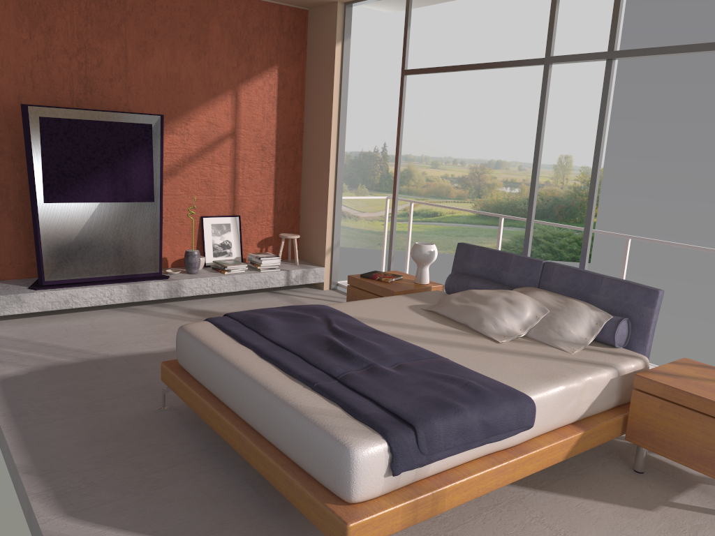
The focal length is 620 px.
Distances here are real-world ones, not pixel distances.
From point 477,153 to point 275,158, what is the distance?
17.4m

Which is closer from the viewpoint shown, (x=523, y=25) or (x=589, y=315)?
(x=589, y=315)

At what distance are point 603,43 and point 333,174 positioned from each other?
63.2ft

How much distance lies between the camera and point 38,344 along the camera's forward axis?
4.87m

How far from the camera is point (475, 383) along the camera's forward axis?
2.96 m

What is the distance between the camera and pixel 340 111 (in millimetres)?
6829

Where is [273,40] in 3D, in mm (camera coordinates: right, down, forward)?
(-929, -2510, 6839)

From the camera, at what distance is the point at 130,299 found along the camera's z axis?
5850mm

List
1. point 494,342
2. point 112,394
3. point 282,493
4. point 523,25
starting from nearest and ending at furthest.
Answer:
point 282,493, point 494,342, point 112,394, point 523,25

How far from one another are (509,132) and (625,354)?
20692 millimetres

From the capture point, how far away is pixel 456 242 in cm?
2403

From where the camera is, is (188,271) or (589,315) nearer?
(589,315)

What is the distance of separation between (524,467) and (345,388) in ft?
3.04

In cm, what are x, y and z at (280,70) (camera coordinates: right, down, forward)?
(-87, -222, 696)

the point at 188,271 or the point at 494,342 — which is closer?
the point at 494,342

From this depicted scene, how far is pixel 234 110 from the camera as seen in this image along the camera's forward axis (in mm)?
6725

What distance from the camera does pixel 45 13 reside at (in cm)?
549

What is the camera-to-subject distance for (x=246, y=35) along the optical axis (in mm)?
6645

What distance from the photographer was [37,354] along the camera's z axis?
15.3ft

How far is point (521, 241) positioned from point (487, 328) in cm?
2084

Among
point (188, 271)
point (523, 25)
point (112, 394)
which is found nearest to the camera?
point (112, 394)

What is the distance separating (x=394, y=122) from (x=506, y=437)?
21.4m

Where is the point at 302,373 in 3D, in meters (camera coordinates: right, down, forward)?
(-0.26, 0.51, 2.99)
